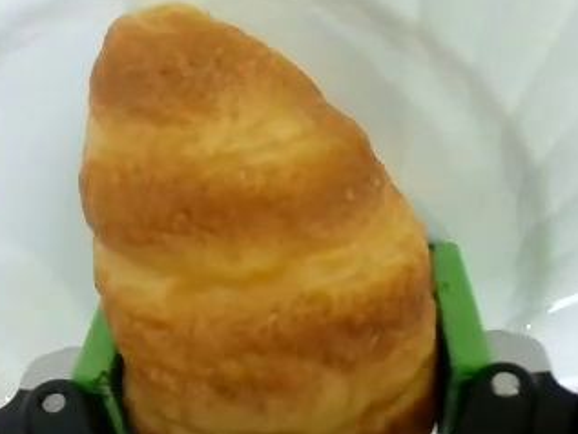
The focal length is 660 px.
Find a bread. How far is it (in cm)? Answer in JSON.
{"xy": [250, 281], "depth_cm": 9.4}
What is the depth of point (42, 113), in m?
0.116
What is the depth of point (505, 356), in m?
0.105
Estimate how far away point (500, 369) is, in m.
0.100
